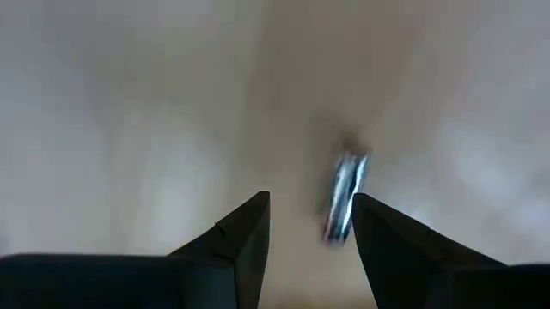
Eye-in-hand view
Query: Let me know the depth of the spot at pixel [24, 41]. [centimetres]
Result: 8.1 centimetres
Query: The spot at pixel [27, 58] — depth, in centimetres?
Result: 8.4 centimetres
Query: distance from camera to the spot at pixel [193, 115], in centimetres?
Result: 10.1 centimetres
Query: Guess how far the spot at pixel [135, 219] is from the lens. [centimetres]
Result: 13.0 centimetres
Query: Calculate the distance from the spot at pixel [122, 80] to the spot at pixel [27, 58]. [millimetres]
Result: 27 millimetres
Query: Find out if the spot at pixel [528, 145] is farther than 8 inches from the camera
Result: No
